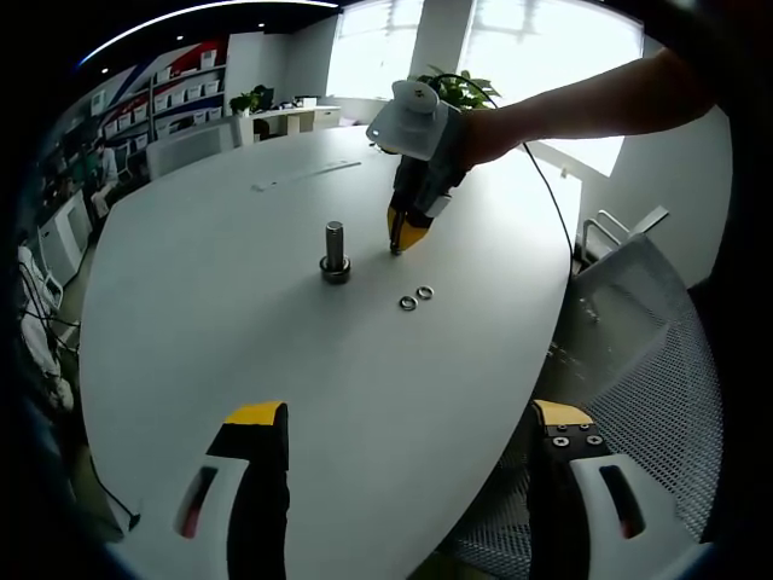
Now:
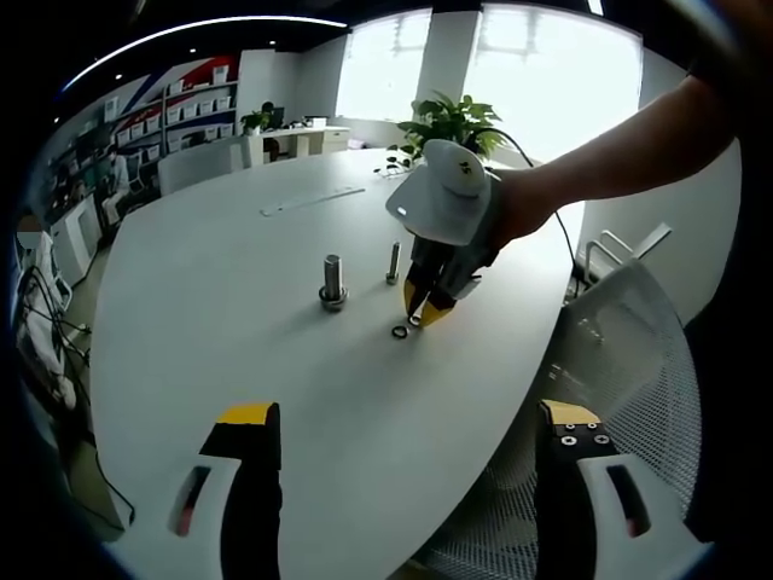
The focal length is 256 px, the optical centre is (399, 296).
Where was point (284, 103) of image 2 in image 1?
[274, 85]
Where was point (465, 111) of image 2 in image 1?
[463, 87]
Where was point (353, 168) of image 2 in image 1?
[347, 142]
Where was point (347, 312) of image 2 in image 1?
[351, 283]
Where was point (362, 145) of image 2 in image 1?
[354, 123]
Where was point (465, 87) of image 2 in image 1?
[461, 63]
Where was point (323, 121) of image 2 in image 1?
[313, 101]
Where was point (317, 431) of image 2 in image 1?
[325, 417]
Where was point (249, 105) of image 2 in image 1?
[238, 88]
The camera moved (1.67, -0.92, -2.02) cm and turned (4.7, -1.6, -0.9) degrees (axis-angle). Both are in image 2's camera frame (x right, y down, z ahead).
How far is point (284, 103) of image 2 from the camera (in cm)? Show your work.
Match in image 1: (274, 85)
Lens distortion: too large to triangulate
Estimated depth ≈ 355.2 cm
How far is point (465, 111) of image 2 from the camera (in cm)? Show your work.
Match in image 1: (463, 87)
Lens distortion: too large to triangulate
Estimated depth ≈ 77.4 cm
